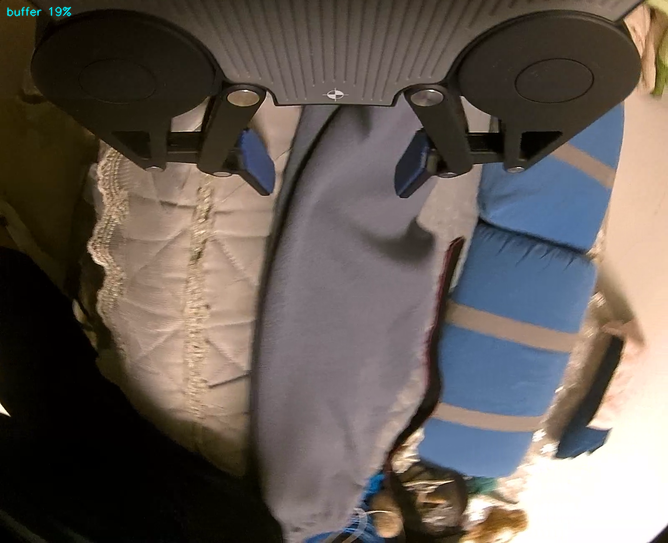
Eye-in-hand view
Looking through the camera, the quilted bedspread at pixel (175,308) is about 0.168 m away.
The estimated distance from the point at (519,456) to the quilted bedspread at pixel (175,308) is 0.812 m.
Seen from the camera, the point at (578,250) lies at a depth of 0.533 m.
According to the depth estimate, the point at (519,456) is 0.559 m from the camera.
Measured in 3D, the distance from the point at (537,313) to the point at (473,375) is 0.186 m.
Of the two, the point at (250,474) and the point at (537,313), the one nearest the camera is the point at (250,474).
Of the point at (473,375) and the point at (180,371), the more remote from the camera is the point at (473,375).
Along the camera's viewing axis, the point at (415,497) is 0.563 m out.
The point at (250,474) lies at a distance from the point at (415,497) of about 0.552 m.
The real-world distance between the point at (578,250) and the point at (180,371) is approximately 0.736 m.
